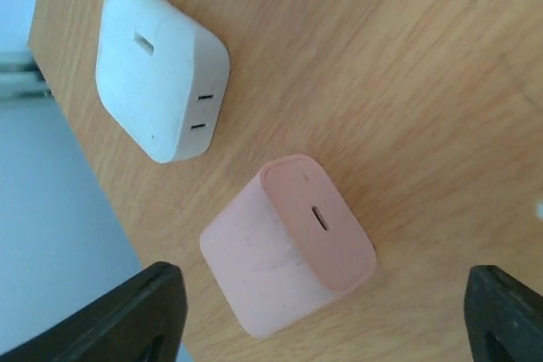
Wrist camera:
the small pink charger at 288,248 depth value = 108 millimeters.
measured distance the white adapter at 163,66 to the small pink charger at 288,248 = 85 millimeters.
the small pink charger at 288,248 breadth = 49 millimeters.
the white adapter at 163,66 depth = 148 millimeters.
